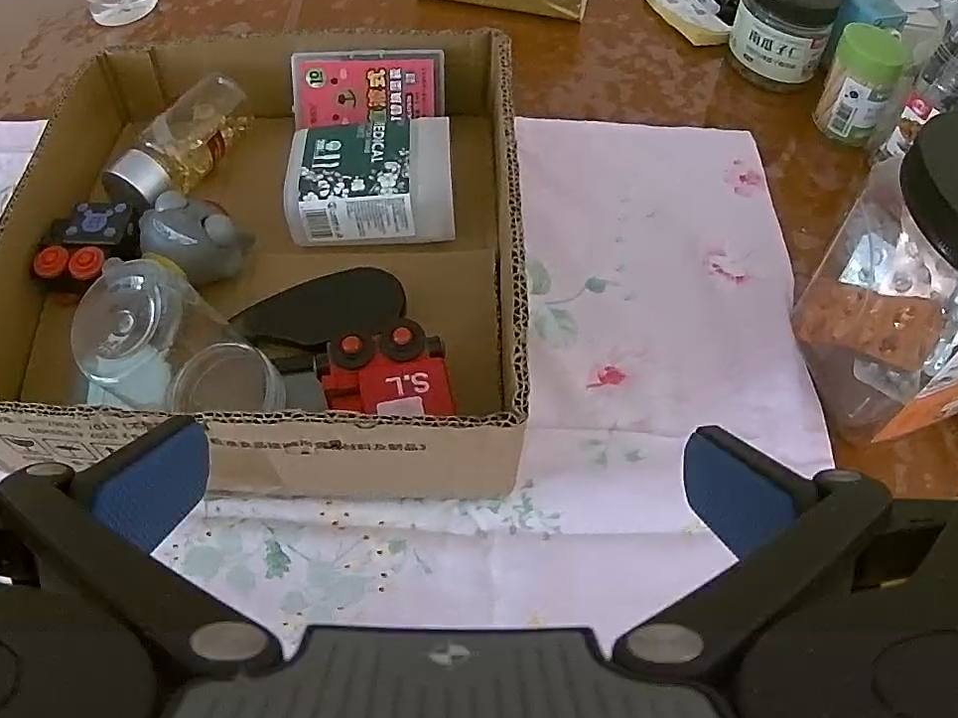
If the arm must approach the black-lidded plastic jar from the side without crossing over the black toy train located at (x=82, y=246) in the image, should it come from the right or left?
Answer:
right
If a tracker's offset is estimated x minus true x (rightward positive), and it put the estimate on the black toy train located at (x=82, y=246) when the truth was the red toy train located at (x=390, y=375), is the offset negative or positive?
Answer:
negative
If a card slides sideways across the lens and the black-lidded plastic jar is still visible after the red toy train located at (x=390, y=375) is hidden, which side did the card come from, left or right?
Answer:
left
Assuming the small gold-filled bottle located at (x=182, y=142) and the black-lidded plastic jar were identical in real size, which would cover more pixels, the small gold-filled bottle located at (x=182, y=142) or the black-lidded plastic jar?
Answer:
the black-lidded plastic jar
